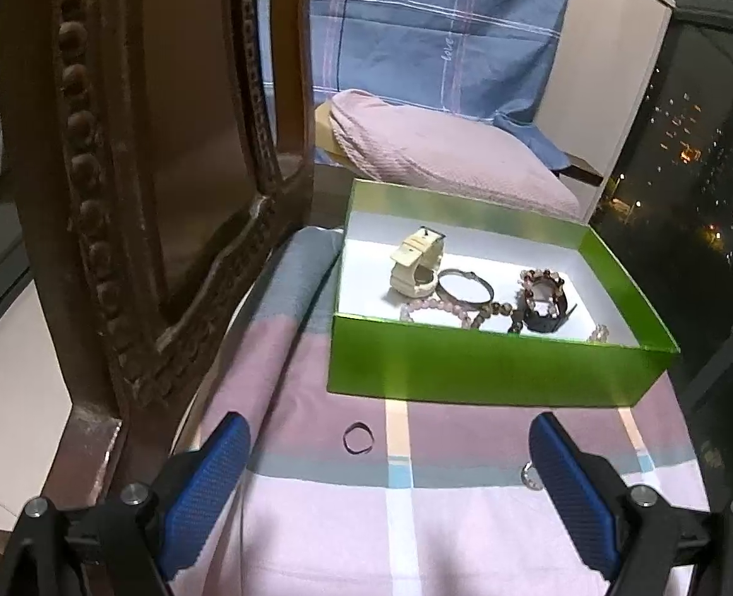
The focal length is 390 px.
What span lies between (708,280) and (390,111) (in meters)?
0.832

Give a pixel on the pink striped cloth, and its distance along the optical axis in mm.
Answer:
[387,572], 169 mm

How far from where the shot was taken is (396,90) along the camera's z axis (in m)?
0.918

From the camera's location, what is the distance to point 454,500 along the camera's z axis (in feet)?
0.683

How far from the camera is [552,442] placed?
0.308 ft

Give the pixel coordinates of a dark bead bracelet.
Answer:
(543, 281)

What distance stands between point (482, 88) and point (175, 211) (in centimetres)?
100.7

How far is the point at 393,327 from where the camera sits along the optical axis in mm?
219

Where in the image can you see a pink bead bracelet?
(438, 311)

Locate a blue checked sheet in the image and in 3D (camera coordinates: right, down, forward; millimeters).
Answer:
(426, 9), at (144, -755, 797)

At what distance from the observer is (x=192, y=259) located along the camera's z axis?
171 mm

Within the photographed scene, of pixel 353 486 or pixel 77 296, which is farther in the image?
pixel 353 486

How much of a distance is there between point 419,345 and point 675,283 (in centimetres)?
96.2

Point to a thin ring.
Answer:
[358, 437]

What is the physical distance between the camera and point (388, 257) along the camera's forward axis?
398mm

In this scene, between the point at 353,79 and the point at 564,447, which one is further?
the point at 353,79

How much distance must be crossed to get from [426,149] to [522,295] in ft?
0.740

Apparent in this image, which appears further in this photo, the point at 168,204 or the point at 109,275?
the point at 168,204

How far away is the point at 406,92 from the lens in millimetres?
923

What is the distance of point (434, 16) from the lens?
80.8 centimetres

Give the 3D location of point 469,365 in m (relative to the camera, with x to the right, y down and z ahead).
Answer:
(0.065, 0.043, 0.238)

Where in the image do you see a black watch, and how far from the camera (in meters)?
(545, 321), 0.336 meters

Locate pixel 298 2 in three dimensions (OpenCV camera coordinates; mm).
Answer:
(-58, -237, 242)
